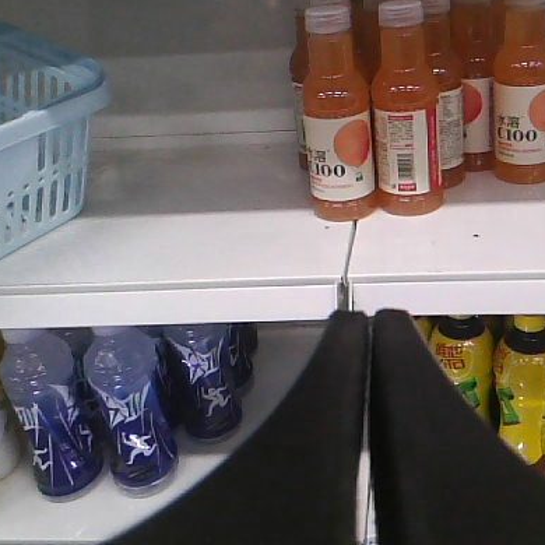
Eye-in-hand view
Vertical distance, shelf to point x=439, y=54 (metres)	0.139
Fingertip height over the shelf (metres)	0.223
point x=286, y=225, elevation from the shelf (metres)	0.000
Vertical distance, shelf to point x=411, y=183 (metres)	0.034
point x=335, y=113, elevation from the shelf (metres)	0.108
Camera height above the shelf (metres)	0.300
